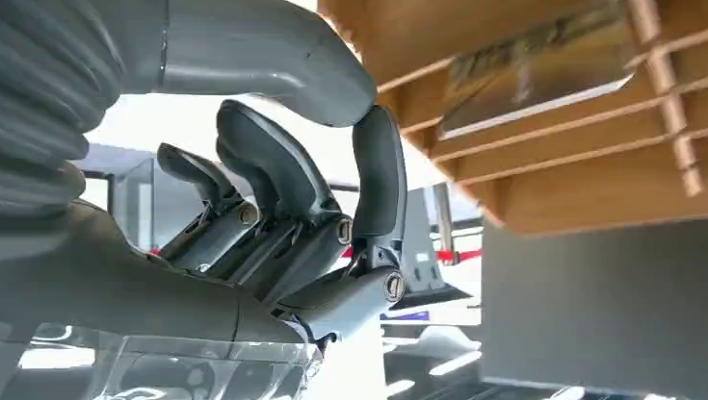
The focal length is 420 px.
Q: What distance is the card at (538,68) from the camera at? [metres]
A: 0.119 metres
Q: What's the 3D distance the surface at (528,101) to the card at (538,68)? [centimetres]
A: 1.3 centimetres
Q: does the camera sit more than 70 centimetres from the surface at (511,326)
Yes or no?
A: no
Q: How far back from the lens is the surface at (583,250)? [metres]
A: 0.285 metres
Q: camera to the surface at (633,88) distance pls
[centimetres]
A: 15.0 centimetres
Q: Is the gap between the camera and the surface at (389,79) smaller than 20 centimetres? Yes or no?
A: yes
